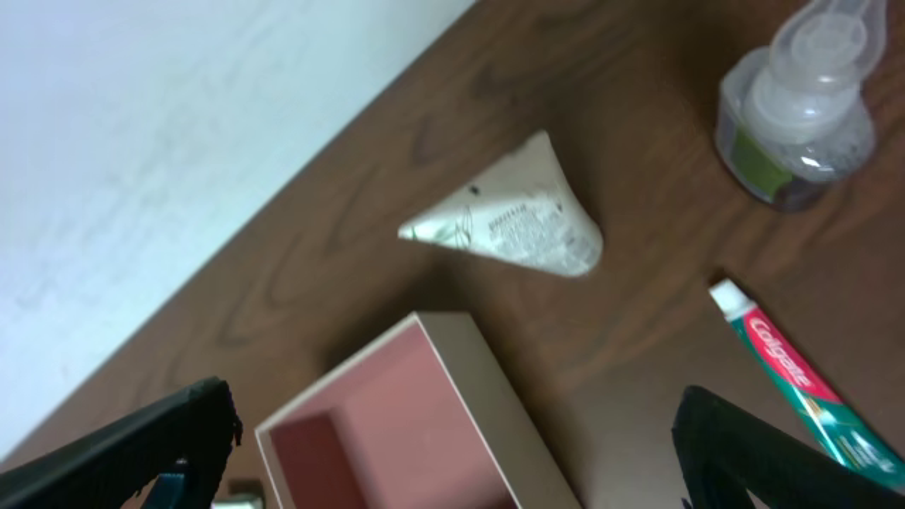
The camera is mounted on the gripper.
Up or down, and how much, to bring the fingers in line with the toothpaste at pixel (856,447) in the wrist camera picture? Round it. Moving 15 cm down aligns it.
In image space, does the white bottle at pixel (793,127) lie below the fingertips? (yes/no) No.
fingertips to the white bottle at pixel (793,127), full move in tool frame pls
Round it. Go 16 cm to the right, 4 cm up and 15 cm forward.
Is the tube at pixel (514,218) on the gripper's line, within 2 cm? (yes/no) No
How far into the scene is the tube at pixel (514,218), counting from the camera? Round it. About 23 cm from the camera.
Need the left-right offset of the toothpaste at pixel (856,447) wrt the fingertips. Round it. It comes to 24 cm to the right.
